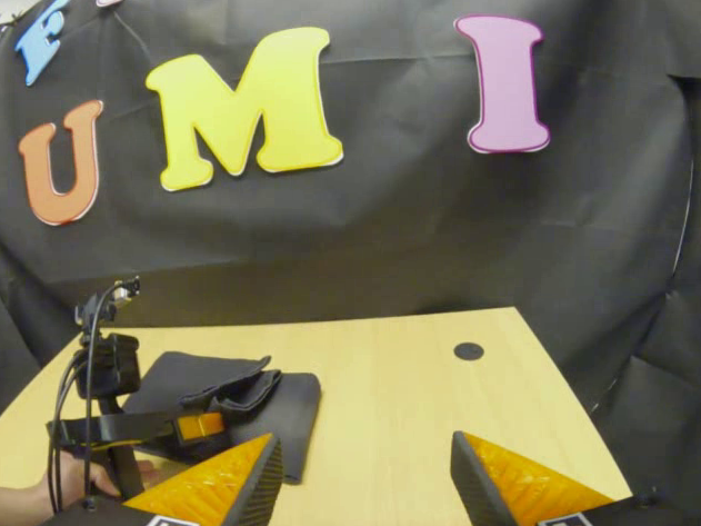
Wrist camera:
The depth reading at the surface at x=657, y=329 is 63.8cm.
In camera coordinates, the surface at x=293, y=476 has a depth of 37.7cm.
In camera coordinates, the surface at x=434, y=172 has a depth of 60.1cm.
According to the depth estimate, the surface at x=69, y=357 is 69.8cm from the camera.
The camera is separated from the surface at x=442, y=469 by 37.1cm.
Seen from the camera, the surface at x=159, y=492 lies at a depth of 8.5cm.
